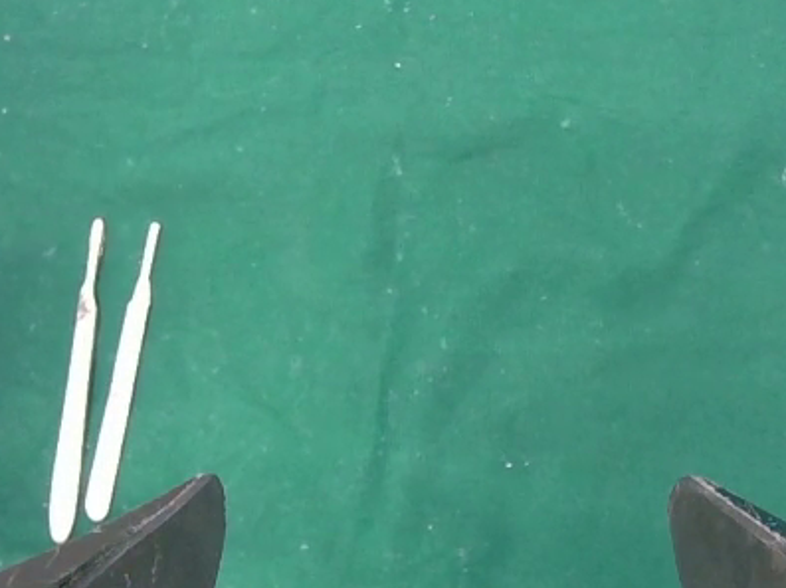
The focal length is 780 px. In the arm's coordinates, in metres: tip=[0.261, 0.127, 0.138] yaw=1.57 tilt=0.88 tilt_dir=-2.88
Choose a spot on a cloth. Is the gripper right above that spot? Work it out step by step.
Cloth: pixel (559, 216)
Spot straight below the gripper: (559, 440)
Error right in the image ≈ 0.000 m
Error up in the image ≈ 0.076 m
Image right, in the arm's axes = (cos(yaw), sin(yaw)) = (cos(1.57), sin(1.57)) = (0.001, 1.000)
Image up, in the arm's axes = (-sin(yaw), cos(yaw)) = (-1.000, 0.001)
Move = error right × image right + error up × image up = 0.000 × (0.001, 1.000) + 0.076 × (-1.000, 0.001) = (-0.076, 0.000) m
Target = tip + move = (0.261, 0.127) + (-0.076, 0.000) = (0.185, 0.127) m
Distance to move = √((-0.076)² + 0.000²) = 0.076 m
Lined up (within 0.02 m)? 0.076 ≥ 0.02, so no
